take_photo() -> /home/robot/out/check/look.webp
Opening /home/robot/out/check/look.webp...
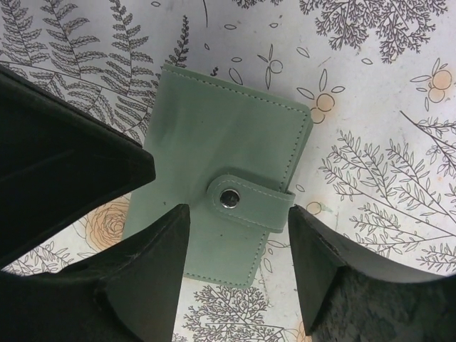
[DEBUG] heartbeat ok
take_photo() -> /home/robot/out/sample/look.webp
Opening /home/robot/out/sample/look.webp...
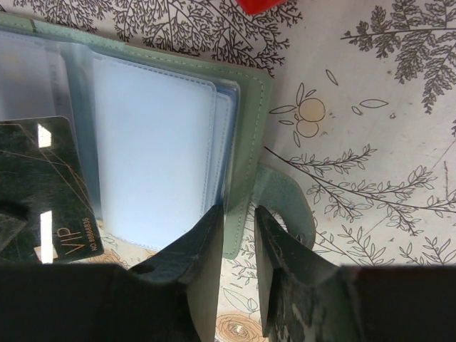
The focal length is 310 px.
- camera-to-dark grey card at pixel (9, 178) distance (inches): 5.4
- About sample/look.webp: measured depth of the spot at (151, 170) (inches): 5.6
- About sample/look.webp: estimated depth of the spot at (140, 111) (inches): 5.0
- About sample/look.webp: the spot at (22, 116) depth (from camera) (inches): 5.9
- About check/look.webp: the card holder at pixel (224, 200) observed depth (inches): 6.0
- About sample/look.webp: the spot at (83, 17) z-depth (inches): 4.9
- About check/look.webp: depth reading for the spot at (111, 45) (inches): 6.1
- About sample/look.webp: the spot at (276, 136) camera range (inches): 5.0
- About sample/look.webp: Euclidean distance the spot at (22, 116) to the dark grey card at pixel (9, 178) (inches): 1.3
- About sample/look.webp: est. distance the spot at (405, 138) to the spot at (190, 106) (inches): 3.3
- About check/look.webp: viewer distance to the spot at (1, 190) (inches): 3.6
